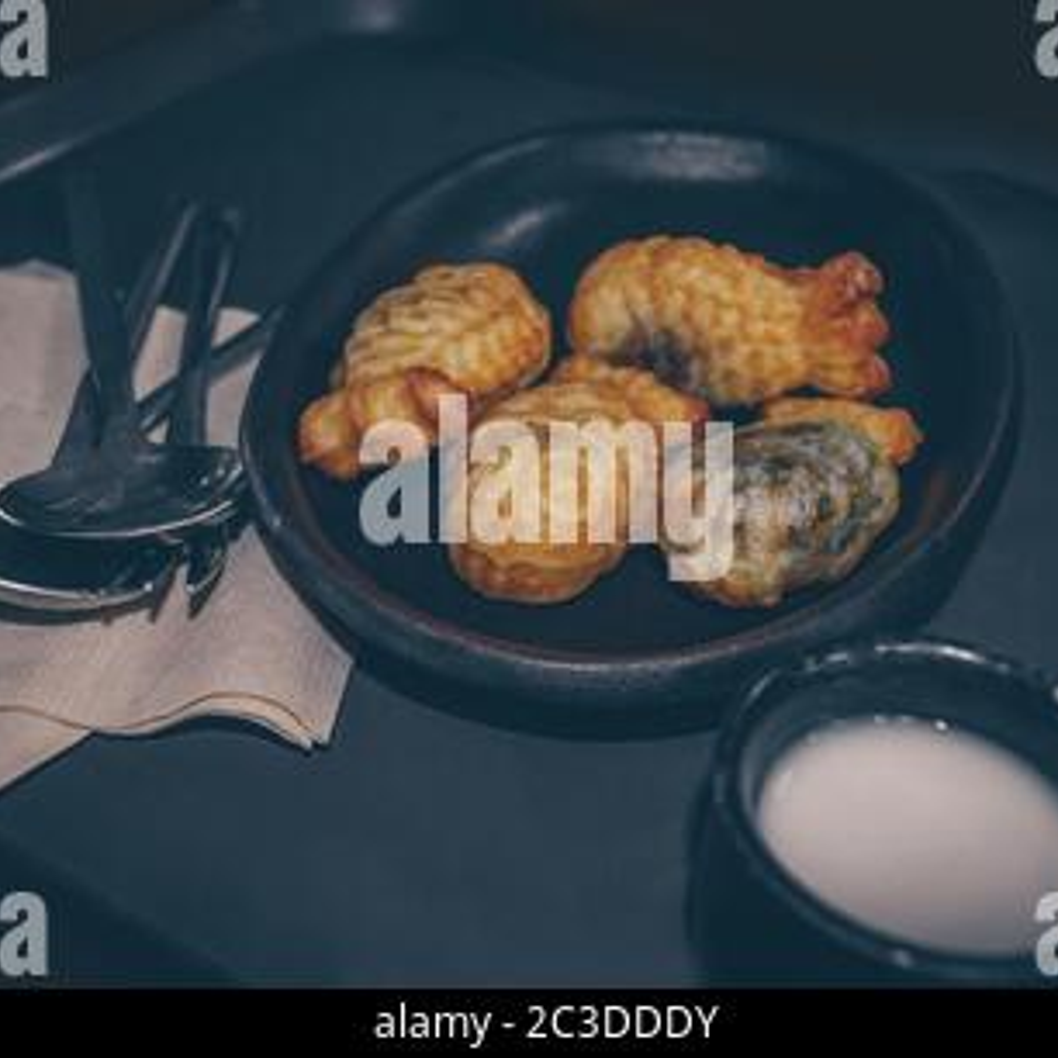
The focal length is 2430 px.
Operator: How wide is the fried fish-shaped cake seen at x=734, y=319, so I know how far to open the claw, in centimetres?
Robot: 4 centimetres
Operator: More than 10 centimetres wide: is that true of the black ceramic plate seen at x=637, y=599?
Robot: yes
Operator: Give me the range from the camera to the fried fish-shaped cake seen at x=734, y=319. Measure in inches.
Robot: 26 inches
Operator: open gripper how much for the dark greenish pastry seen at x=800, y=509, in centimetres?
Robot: 4 centimetres
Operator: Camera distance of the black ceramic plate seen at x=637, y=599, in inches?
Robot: 24 inches
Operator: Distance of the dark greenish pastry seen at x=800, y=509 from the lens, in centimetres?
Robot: 60 centimetres
